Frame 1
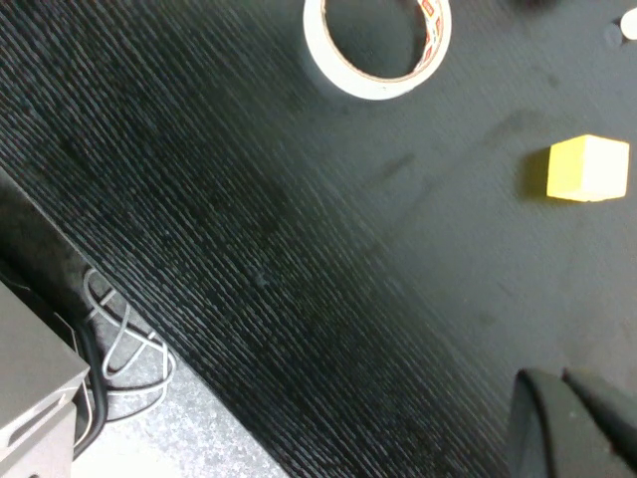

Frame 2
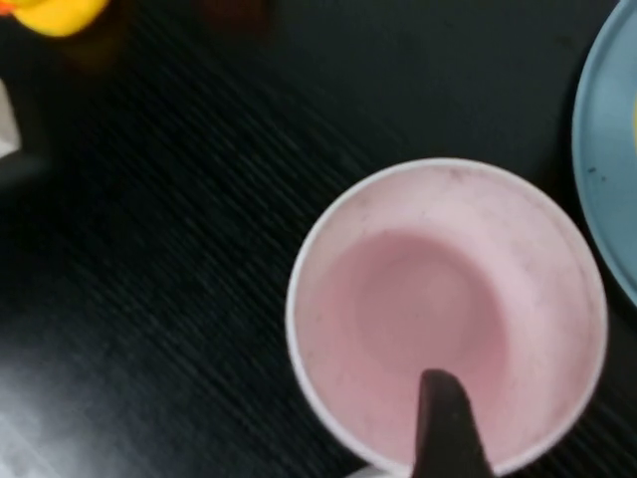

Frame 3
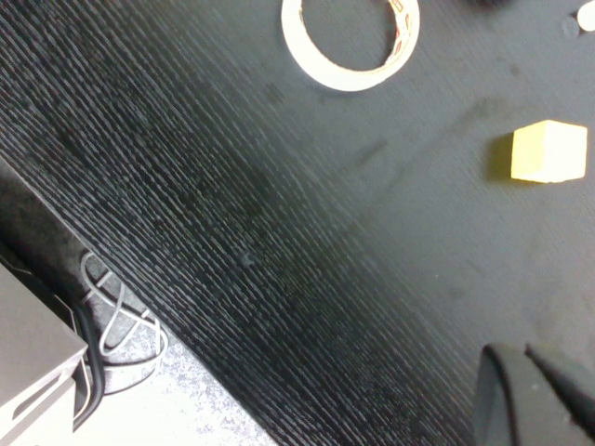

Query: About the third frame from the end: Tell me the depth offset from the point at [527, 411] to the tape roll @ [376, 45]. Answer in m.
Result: 0.301
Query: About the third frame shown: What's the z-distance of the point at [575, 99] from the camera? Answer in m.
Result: 0.464
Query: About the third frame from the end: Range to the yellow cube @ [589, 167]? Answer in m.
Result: 0.408
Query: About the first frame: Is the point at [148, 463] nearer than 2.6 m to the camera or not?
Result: Yes
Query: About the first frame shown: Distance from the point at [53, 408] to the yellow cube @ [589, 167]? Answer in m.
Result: 0.864
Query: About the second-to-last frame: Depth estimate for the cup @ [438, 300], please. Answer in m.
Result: 0.256
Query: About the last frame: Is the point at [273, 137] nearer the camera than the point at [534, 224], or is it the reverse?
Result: point at [273, 137]
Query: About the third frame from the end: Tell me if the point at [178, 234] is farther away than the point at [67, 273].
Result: No
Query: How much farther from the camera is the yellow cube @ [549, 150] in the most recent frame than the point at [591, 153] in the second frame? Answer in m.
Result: 0.146
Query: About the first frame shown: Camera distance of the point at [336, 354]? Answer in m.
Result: 0.384
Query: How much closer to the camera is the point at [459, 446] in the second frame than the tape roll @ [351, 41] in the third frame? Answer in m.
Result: 0.320
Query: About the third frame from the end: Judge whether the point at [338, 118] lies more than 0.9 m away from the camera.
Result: No
